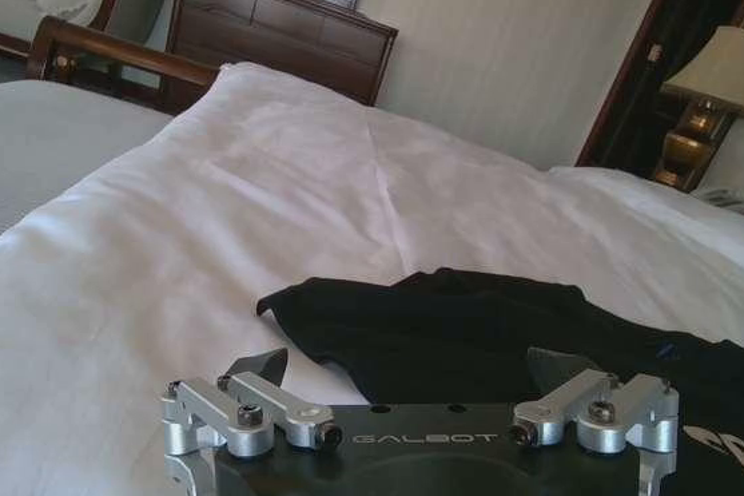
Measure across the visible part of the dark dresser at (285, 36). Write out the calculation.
True span: about 111.6 cm
Edges: (175, 3), (385, 67)
Span in pixels = sqrt((385 - 175)^2 + (67 - 3)^2) = 220 px
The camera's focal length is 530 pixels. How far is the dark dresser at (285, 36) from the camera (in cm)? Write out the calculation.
Distance from the camera = focal length * true span / span in pixels = 530 * 111.6 / 220 = 268.9 cm
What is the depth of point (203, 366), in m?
0.270
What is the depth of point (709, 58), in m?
2.223
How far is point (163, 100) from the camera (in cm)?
275.2
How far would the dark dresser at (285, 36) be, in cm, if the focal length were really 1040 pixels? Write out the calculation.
Distance from the camera = focal length * true span / span in pixels = 1040 * 111.6 / 220 = 527.6 cm
